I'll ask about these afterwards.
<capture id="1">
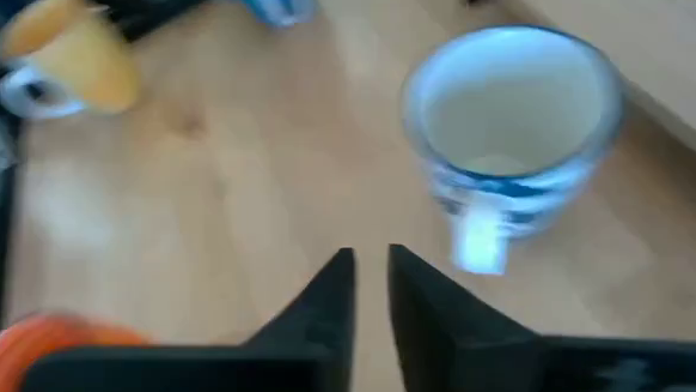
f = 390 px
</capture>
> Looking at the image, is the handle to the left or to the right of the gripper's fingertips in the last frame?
Left
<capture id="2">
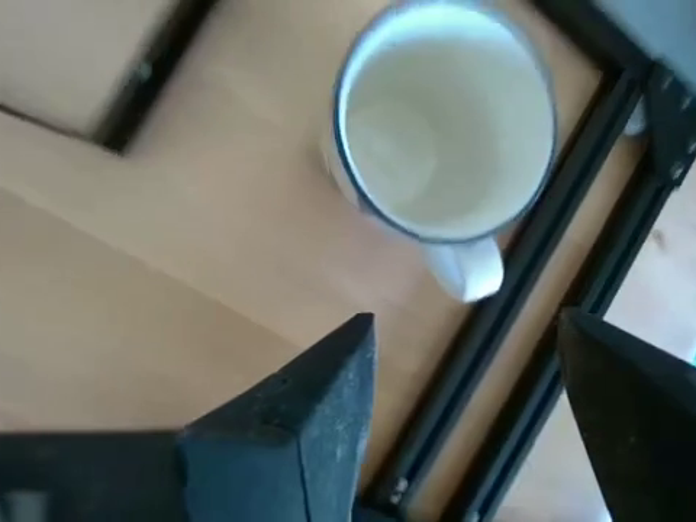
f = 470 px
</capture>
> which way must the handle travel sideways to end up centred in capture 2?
Left
